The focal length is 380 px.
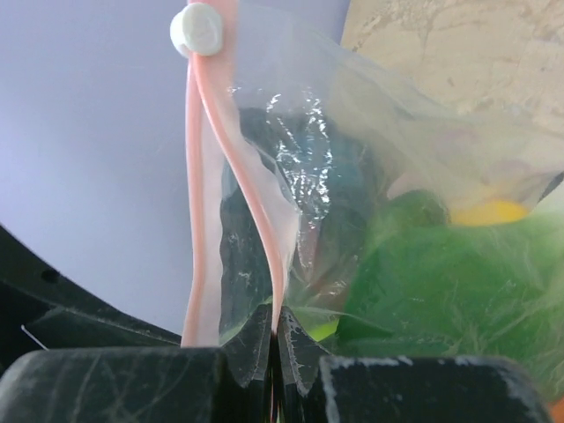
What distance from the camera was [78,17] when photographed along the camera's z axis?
1.771 feet

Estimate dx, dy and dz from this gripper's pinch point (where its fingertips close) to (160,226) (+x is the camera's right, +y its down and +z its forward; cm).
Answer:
(-20.0, -1.3, 49.4)

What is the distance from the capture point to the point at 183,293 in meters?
0.677

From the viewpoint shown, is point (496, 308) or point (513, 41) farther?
point (513, 41)

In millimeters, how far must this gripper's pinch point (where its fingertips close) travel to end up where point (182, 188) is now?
529

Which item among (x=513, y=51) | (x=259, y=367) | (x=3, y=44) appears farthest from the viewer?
(x=3, y=44)

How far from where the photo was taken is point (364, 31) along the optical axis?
622 millimetres

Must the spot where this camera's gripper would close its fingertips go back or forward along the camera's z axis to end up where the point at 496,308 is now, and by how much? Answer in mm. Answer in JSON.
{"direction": "forward", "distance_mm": 87}

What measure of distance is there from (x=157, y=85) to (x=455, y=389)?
640 mm

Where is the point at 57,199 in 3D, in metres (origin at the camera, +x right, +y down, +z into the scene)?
(-0.338, -0.018, 0.571)

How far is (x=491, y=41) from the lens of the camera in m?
0.400

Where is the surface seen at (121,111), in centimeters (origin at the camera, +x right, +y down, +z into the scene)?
(-24.6, -15.3, 58.4)

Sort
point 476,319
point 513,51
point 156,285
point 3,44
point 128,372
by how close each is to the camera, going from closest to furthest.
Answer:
point 128,372, point 476,319, point 513,51, point 3,44, point 156,285

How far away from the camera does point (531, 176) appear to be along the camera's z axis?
32.9 cm

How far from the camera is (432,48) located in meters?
0.476

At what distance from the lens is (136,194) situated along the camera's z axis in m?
0.615

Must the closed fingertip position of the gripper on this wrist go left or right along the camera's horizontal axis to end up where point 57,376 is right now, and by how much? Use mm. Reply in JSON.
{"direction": "left", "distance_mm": 16}

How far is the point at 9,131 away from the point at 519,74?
0.634 metres

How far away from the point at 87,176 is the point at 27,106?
0.123 metres

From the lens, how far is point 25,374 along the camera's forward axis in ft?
0.105

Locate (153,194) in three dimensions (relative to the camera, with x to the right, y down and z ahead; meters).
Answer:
(-0.210, -0.028, 0.626)

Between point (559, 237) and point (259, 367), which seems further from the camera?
point (559, 237)

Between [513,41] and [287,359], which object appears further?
[513,41]

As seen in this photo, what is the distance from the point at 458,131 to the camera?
0.387m

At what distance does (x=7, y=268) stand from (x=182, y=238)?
0.501m

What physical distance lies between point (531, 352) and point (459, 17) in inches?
14.99

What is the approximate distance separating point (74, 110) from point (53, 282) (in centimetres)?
47.7
